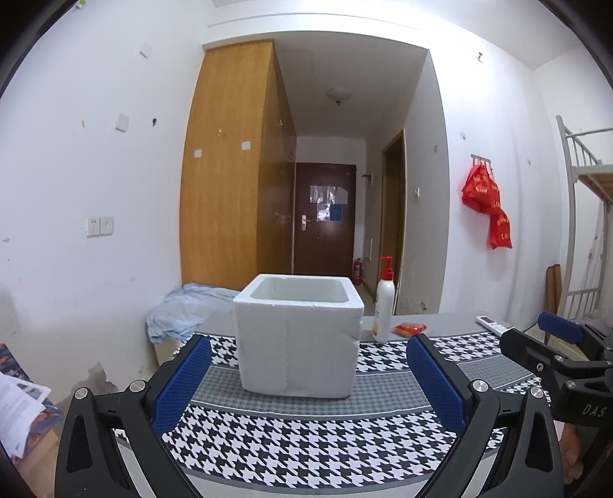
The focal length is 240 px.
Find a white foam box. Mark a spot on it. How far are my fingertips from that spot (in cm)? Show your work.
Where the fingertips would meet: pixel (307, 328), depth ≈ 13.1 cm
White foam box: pixel (297, 325), depth ≈ 30.9 cm
Forward = object depth - fingertip depth = 30.9 - 13.1 = 17.8 cm
Right of the fingertips ≈ -1.4 cm
Down from the fingertips ≈ 4.4 cm
Distance = √(forward² + right² + down²) = √(17.8² + (-1.4)² + 4.4²) = 18.4 cm
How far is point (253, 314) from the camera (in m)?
0.308
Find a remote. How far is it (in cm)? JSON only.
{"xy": [492, 325], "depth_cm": 51.2}
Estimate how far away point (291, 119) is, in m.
2.832
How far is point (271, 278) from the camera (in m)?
0.462
